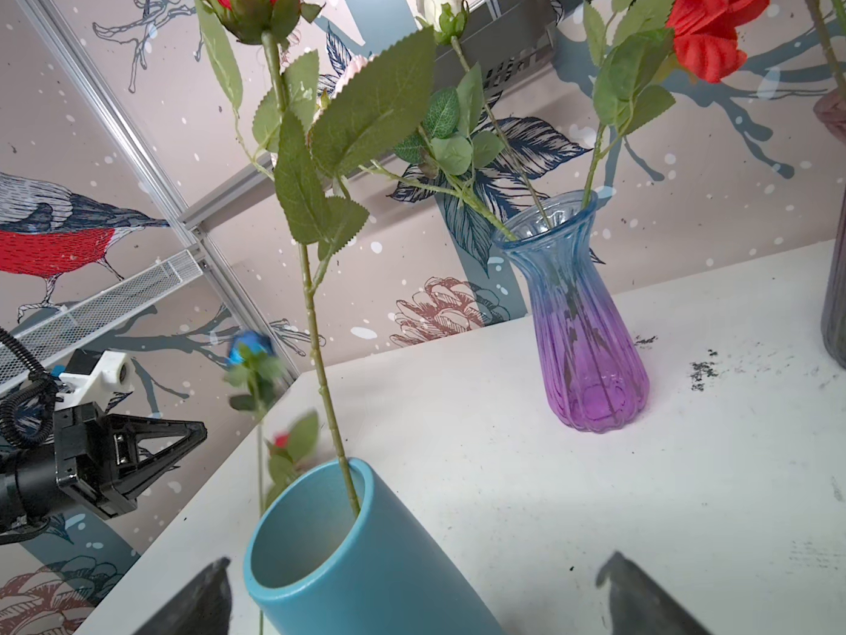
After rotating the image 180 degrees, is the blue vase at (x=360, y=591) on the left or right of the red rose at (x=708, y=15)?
Right.
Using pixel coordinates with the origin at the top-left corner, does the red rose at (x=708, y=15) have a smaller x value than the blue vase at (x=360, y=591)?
No.
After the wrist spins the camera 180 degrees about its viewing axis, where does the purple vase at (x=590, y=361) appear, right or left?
Left.
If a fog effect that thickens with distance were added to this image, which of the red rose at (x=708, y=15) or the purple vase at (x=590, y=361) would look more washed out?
The purple vase.
